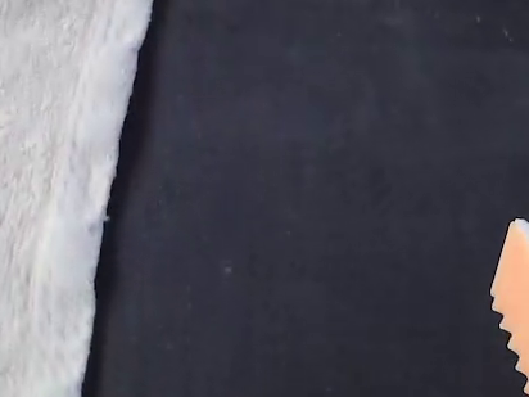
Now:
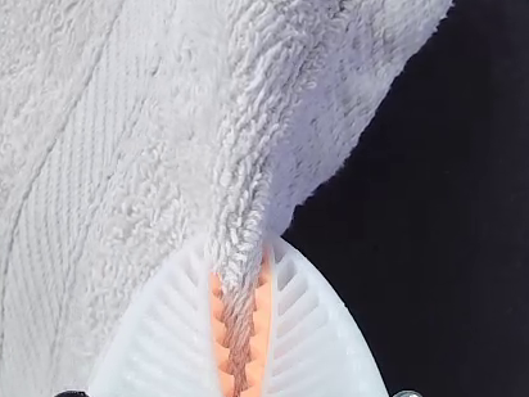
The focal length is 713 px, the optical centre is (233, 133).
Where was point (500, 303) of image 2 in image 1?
[203, 62]
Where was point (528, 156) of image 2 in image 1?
out of view
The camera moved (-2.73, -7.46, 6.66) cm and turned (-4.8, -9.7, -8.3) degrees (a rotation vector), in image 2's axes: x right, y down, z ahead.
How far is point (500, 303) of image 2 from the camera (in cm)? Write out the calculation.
Same point in image 1: (203, 62)
Lens distortion: too large to triangulate
Estimated depth ~ 14.1 cm
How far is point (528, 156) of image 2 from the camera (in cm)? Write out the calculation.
Same point in image 1: out of view, so can't triangulate
Estimated depth ~ 14.6 cm
